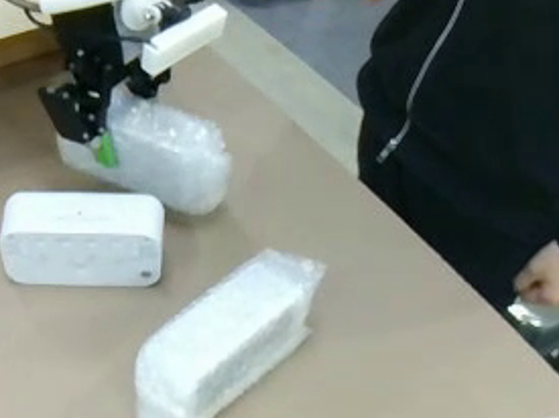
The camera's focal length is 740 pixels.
The point at (88, 187) to the point at (482, 364), how far?
Options: 0.754 meters | 0.224 meters | 1.383 meters | 0.411 meters
Answer:
0.411 meters
Is it the case that the point at (15, 307) is closer to the camera than the point at (523, 67)?
Options: No | Yes
Answer:
Yes
The point at (332, 21) is how far from the camera?
Options: 2.882 meters | 1.332 meters
Answer:
2.882 meters
please estimate depth for the point at (88, 187)
Options: 1.433 meters | 0.717 meters | 2.866 meters
Answer:
0.717 meters
How far off is the point at (413, 191) from whoever took this picture?
Options: 1.474 meters | 2.478 meters | 0.877 meters | 4.164 meters
Answer:
0.877 meters
depth from camera for the point at (482, 364)
Options: 0.428 meters | 0.622 meters
Answer:
0.622 meters
